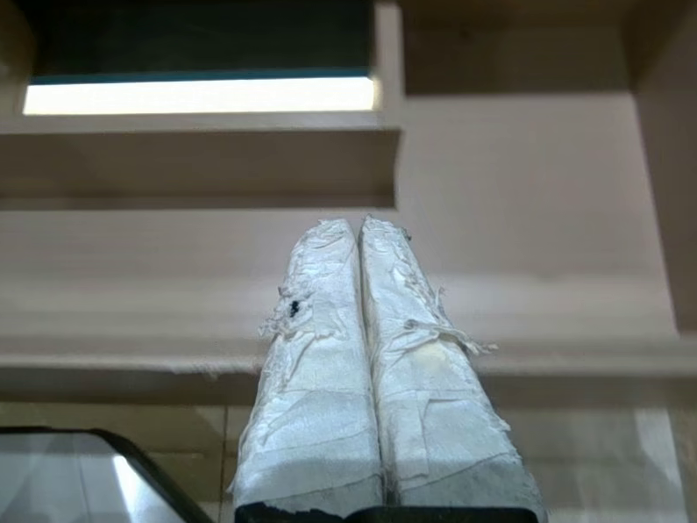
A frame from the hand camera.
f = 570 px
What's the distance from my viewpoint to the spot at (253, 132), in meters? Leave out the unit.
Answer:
0.428
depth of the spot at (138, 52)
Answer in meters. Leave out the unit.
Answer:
0.633
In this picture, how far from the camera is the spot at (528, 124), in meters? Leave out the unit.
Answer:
0.564
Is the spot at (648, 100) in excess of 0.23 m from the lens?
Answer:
Yep.
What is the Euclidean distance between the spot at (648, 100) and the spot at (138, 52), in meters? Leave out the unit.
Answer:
0.537
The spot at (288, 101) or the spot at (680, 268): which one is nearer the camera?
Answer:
spot at (680, 268)
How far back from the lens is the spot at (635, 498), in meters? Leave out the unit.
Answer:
0.680
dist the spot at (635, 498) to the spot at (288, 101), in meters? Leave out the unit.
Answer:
0.612
